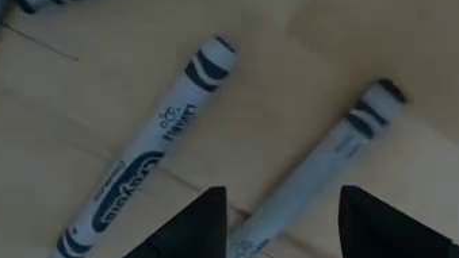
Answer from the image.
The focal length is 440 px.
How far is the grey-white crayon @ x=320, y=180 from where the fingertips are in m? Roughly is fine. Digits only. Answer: 0.01
